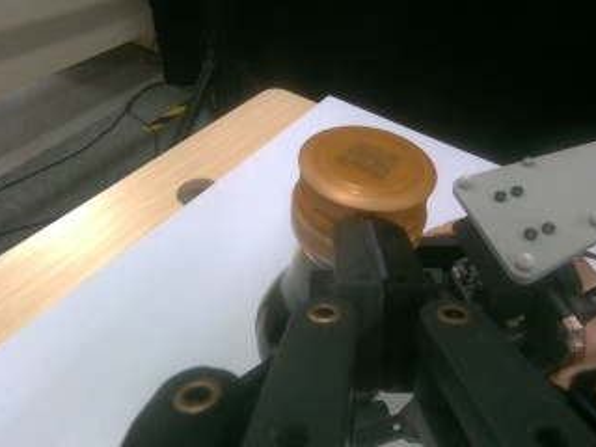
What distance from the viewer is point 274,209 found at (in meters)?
0.437

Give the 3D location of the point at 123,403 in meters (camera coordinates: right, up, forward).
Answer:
(-0.124, -0.129, 0.298)

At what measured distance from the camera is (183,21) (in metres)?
1.479

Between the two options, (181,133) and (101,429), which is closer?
(101,429)

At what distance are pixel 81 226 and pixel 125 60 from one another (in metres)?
1.806

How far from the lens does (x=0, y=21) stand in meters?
1.222

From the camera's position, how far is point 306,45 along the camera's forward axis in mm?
1092

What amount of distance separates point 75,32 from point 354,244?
1670 millimetres

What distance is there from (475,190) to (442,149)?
15.50 inches

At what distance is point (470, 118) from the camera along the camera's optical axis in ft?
2.845

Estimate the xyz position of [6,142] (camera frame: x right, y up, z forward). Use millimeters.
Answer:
(-1040, 291, 1515)

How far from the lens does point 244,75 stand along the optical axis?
145.2 centimetres

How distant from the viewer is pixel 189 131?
146.7 centimetres

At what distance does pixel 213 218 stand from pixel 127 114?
1457 millimetres

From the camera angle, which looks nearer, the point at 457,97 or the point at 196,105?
the point at 457,97

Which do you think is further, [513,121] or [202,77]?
[202,77]

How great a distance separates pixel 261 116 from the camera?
23.22 inches

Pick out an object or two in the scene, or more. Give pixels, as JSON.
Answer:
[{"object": "grey three-cornered plate", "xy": [557, 198]}]
